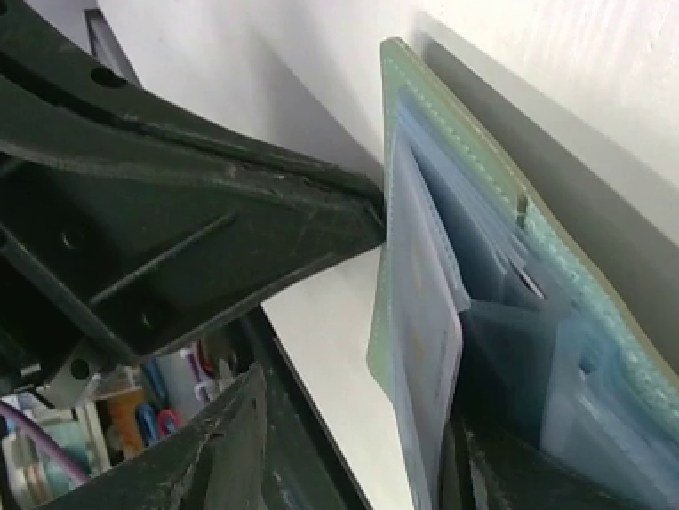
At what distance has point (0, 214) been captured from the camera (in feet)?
0.554

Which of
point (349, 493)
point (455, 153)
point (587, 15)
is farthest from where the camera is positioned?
point (349, 493)

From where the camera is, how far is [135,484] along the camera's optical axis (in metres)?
0.087

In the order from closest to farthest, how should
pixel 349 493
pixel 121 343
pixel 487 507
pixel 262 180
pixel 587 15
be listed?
1. pixel 487 507
2. pixel 587 15
3. pixel 262 180
4. pixel 121 343
5. pixel 349 493

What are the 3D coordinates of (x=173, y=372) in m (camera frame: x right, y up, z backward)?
(-0.162, -0.115, -0.684)

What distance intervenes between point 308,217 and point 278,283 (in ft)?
0.074

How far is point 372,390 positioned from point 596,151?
12.8 cm

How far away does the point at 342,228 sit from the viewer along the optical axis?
0.168 m

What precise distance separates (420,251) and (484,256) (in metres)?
0.016

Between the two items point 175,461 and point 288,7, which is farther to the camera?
point 288,7

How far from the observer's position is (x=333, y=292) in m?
0.227

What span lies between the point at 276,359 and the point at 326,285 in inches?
4.66

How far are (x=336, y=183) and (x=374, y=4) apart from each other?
0.136 feet

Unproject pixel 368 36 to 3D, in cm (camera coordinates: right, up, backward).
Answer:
(0.7, 5.1, -16.5)

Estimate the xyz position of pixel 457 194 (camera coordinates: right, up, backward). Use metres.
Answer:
(0.021, 0.011, -0.126)

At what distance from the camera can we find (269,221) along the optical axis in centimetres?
17.1

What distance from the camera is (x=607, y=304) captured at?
0.097 metres

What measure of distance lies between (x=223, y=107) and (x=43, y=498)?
227.3cm

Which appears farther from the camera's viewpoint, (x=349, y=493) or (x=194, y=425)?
(x=349, y=493)

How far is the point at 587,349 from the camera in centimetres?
10.1

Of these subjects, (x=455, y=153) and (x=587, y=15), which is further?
(x=455, y=153)

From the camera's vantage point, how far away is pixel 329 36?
184 millimetres

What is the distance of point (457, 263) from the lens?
129 mm
